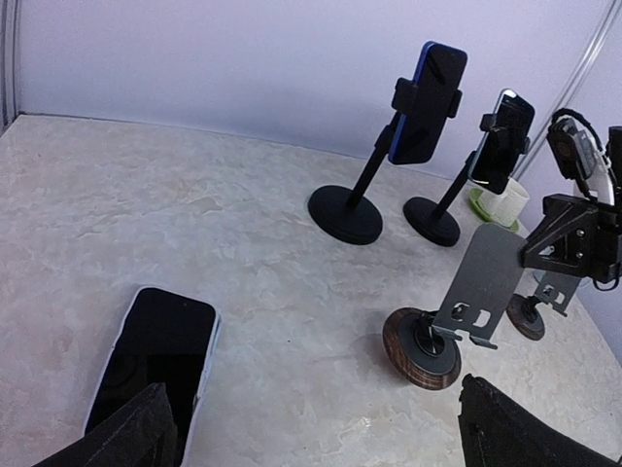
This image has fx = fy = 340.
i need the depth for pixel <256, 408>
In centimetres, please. about 25.2 cm
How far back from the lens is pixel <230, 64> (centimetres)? about 50.1 cm
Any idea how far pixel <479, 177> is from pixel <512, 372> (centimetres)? about 27.1 cm
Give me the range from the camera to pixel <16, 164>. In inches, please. about 12.8 in
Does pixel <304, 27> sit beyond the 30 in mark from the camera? no
